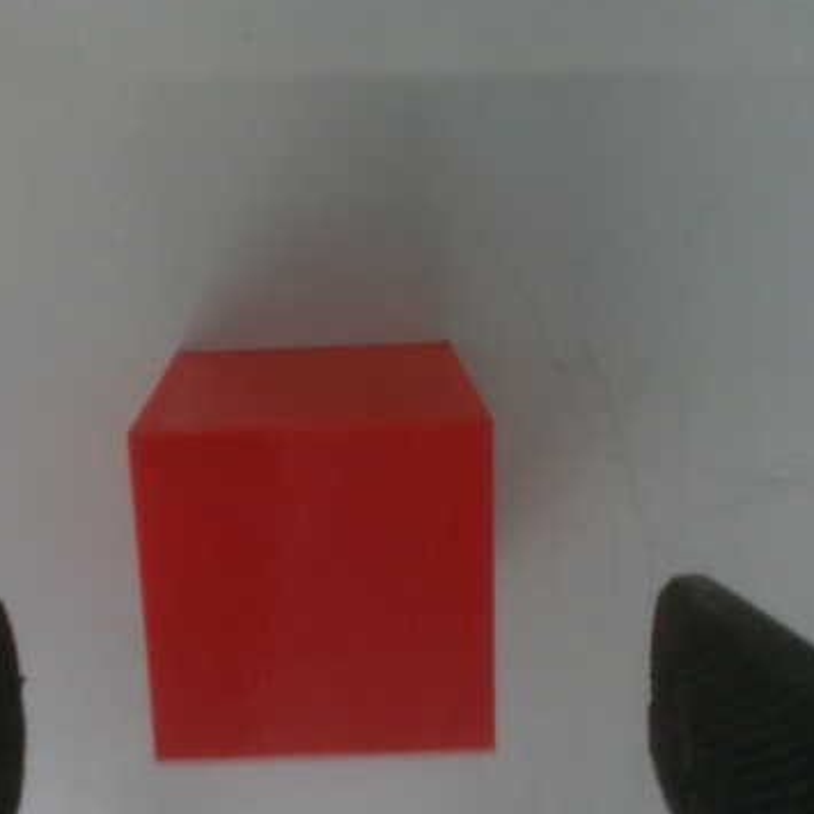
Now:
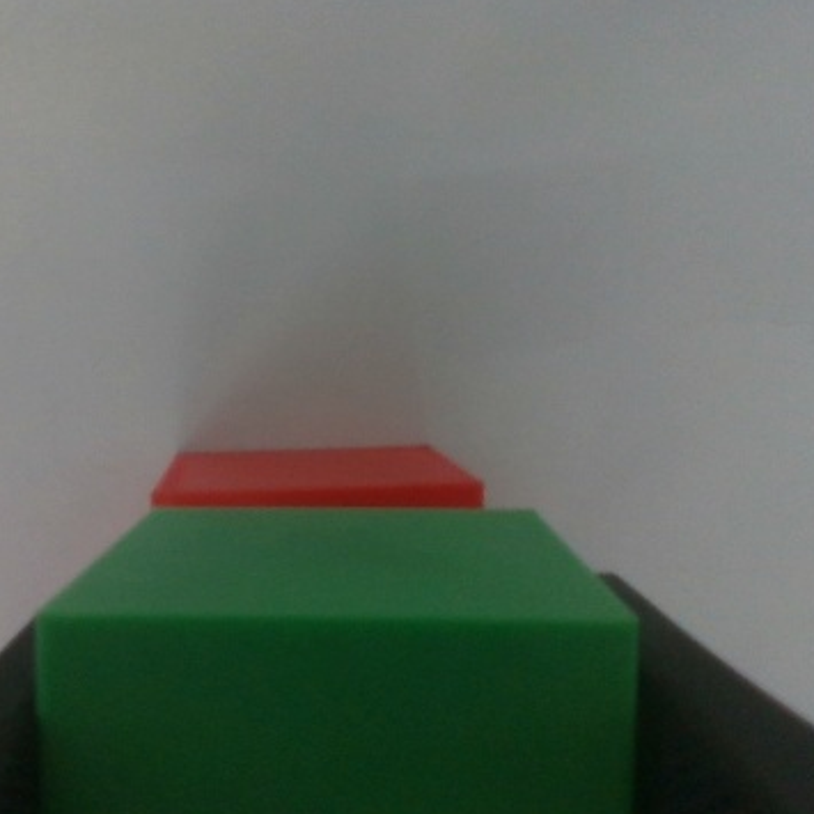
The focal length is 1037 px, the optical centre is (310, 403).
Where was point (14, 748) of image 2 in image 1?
on the gripper
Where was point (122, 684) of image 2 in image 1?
moved
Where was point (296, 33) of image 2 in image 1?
out of view
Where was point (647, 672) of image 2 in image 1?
on the gripper
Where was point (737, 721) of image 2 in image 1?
on the gripper
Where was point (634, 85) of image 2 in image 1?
out of view
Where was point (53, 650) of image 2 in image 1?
on the gripper
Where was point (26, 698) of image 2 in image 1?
on the gripper
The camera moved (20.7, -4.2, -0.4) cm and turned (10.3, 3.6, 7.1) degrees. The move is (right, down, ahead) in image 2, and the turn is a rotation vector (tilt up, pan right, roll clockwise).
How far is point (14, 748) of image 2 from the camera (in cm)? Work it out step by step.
Same point in image 1: it moves with the camera, so can't triangulate
Estimated depth: about 8.7 cm
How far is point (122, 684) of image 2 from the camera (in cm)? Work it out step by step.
Same point in image 1: it moved, so can't triangulate
Estimated depth: about 9.4 cm
